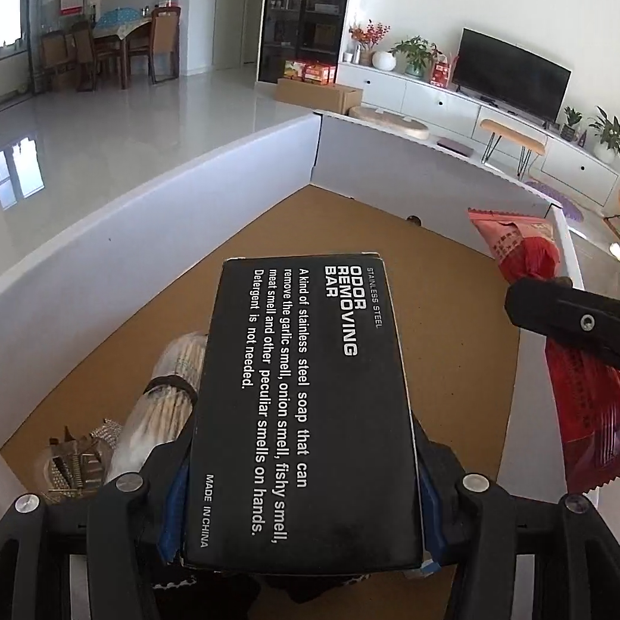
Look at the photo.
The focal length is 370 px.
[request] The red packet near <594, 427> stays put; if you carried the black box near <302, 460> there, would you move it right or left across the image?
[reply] right
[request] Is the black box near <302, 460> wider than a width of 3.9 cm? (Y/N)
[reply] Y
